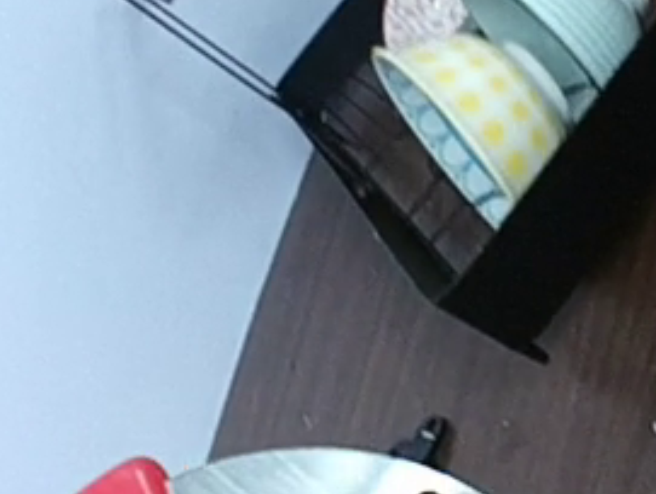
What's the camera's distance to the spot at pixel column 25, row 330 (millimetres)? about 600 millimetres
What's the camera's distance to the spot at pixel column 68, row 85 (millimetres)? about 637 millimetres
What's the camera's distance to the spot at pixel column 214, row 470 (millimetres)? about 103 millimetres
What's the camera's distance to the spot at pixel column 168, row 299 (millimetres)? about 661 millimetres
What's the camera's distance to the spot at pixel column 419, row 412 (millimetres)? about 445 millimetres
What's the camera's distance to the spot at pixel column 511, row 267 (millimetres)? about 318 millimetres
